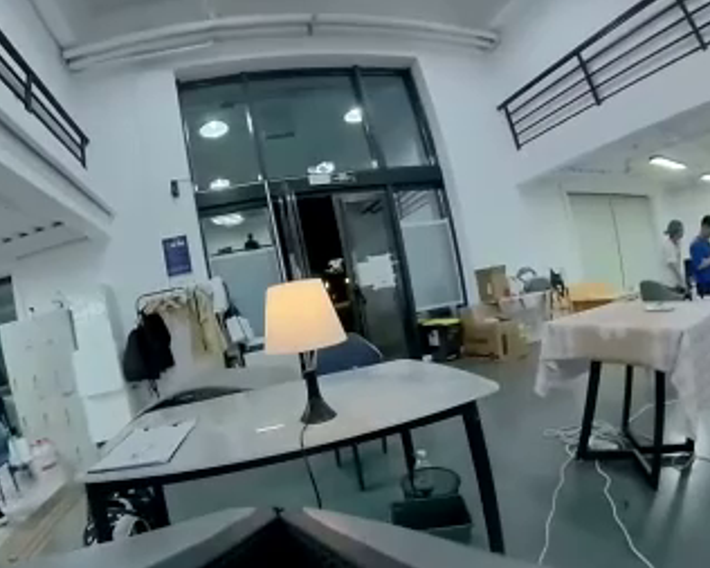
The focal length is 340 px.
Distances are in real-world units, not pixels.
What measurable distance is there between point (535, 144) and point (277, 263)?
409.8 cm

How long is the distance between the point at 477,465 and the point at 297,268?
334.1 cm

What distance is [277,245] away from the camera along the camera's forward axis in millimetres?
4286

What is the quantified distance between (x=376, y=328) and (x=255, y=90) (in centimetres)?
377.0

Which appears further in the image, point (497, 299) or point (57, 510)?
point (497, 299)

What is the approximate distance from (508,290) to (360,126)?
3055 mm

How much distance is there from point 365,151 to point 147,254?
128.86 inches

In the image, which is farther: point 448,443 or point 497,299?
point 497,299

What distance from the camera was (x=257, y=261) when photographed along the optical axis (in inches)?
165.89

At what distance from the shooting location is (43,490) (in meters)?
1.99

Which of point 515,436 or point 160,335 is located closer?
point 515,436

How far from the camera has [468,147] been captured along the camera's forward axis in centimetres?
496.3

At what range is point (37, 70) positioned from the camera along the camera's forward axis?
2322 millimetres

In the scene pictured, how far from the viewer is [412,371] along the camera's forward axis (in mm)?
1224

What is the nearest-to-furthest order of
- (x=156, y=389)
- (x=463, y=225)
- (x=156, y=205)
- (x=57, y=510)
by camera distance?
(x=57, y=510) < (x=156, y=389) < (x=156, y=205) < (x=463, y=225)

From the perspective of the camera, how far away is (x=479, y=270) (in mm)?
4692

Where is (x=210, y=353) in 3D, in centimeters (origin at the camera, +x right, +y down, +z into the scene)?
(-160.6, 75.8, 349.3)

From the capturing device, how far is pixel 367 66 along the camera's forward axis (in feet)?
16.53

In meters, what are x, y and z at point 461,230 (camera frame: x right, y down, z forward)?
(1.493, -0.763, 4.873)

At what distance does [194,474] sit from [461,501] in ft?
2.96

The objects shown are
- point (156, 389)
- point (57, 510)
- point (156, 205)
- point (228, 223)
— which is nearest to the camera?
point (57, 510)

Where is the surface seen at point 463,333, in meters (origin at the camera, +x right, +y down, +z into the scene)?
(1.473, 0.633, 4.583)

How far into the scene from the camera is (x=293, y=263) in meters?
4.04
